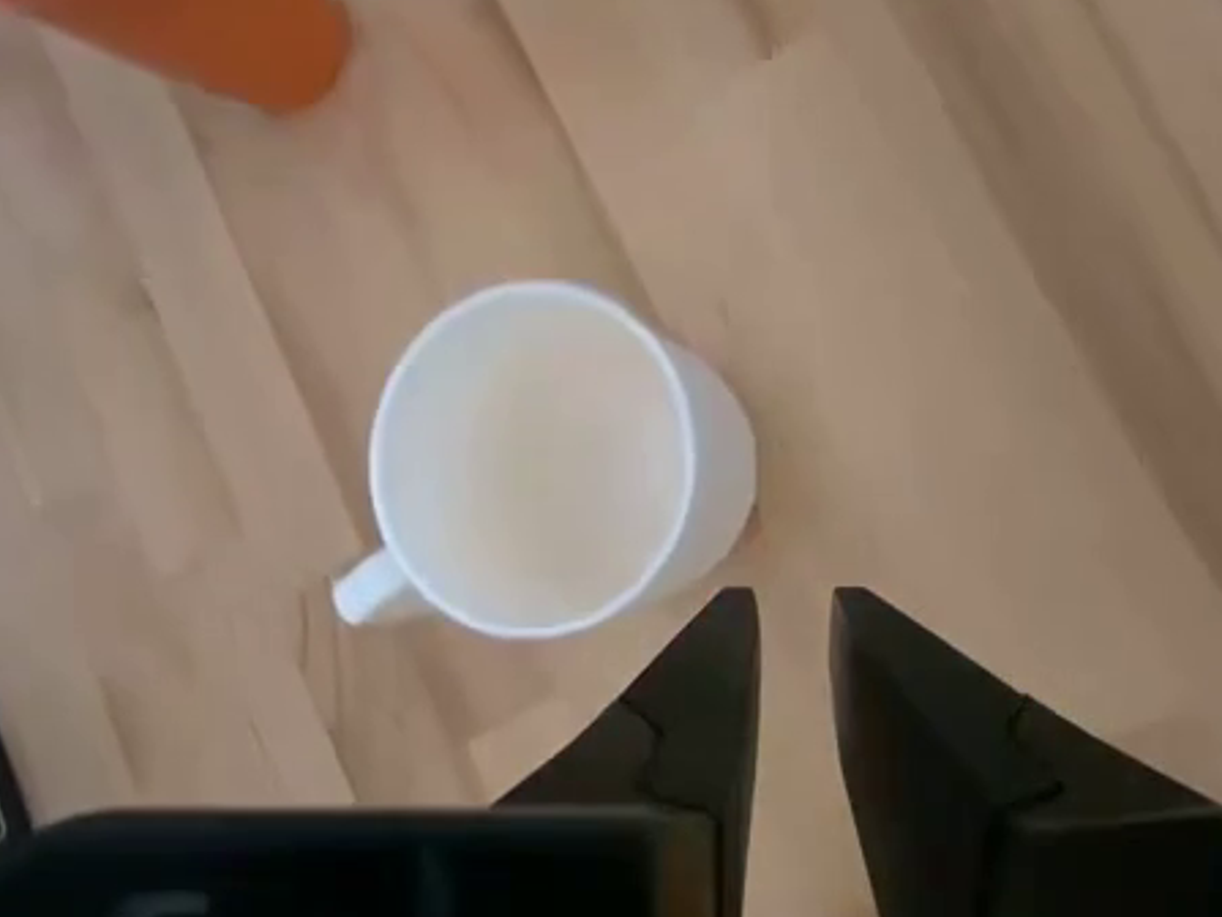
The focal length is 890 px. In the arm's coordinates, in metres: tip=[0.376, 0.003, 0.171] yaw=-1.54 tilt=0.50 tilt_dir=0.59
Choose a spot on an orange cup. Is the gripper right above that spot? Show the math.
Orange cup: at (241, 31)
Where the gripper would land: (913, 562)
Offset right in the picture ≈ -0.212 m
Offset up in the picture ≈ 0.174 m
Picture right, in the arm's axes = (cos(yaw), sin(yaw)) = (cos(-1.54), sin(-1.54)) = (0.031, -1.000)
Picture up, in the arm's axes = (-sin(yaw), cos(yaw)) = (1.000, 0.031)
Move = offset right × picture right + offset up × picture up = -0.212 × (0.031, -1.000) + 0.174 × (1.000, 0.031) = (0.167, 0.217) m
New position = tip + move = (0.376, 0.003) + (0.167, 0.217) = (0.543, 0.220) m
Length of the move = √(0.167² + 0.217²) = 0.274 m
Lined up (within 0.02 m)? 0.274 ≥ 0.02, so no
